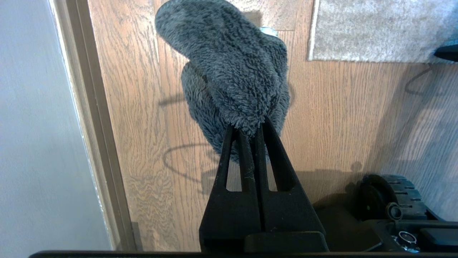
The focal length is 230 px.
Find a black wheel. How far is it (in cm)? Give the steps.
Location: (385, 189)
Edge pixels: (357, 197), (421, 196)
Size in the image = √((421 − 357)² + (197 − 196)²) = 64 px
Physical size ≈ 12.7 cm
Depth = focal length × physical size ÷ size in the image = 230 × 12.7 ÷ 64 = 45.6 cm
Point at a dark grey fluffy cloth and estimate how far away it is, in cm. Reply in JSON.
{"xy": [234, 83], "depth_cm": 11.3}
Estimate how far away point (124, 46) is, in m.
0.432
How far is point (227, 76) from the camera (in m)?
0.112
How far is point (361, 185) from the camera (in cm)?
54.3
